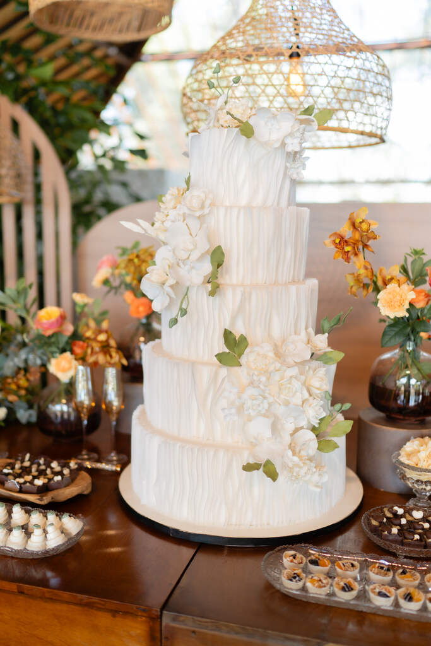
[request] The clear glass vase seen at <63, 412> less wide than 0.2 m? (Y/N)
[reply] Y
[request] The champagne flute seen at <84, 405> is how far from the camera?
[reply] 199.1 cm
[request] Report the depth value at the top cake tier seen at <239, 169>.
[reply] 163.6 cm
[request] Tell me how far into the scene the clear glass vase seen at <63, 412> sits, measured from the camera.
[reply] 209.1 cm
